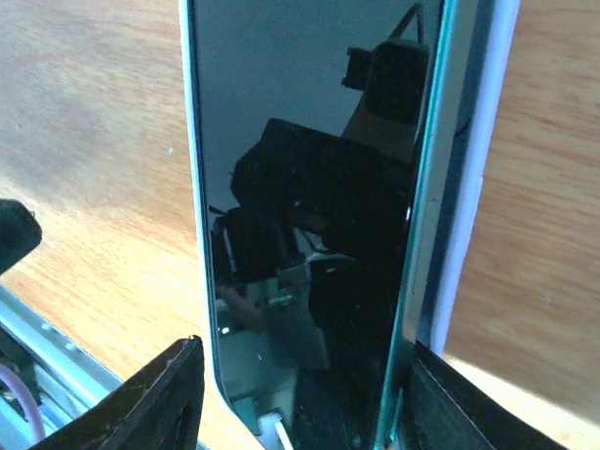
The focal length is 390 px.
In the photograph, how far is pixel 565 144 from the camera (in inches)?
2.87

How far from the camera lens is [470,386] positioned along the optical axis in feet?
0.22

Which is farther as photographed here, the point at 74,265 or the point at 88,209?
the point at 74,265

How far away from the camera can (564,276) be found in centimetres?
8.1

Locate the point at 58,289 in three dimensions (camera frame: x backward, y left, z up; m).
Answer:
(-0.216, 0.139, -0.037)

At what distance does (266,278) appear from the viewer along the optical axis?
0.350 feet

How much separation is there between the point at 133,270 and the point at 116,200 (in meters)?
0.03

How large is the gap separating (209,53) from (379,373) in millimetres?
89

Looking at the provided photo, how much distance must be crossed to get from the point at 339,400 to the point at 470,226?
0.06 m

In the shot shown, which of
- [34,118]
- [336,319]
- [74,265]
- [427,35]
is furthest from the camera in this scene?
[74,265]

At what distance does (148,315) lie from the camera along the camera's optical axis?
173mm

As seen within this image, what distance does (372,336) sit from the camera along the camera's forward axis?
0.300 ft

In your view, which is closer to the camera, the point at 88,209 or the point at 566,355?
the point at 566,355

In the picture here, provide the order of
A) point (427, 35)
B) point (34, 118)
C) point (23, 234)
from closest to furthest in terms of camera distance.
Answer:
point (427, 35), point (23, 234), point (34, 118)

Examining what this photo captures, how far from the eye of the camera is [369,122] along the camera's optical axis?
0.08 metres

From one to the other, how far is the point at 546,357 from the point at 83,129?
0.17 metres

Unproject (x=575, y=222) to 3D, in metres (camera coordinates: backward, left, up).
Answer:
(-0.076, -0.055, 0.001)

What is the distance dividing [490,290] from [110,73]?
0.451ft

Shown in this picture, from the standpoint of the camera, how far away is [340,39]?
76 mm

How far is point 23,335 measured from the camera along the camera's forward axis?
267 millimetres

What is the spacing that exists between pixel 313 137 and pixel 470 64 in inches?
1.34

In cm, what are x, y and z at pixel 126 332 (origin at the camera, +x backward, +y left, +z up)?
(-19.0, 8.7, -5.4)

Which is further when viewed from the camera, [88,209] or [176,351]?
[88,209]
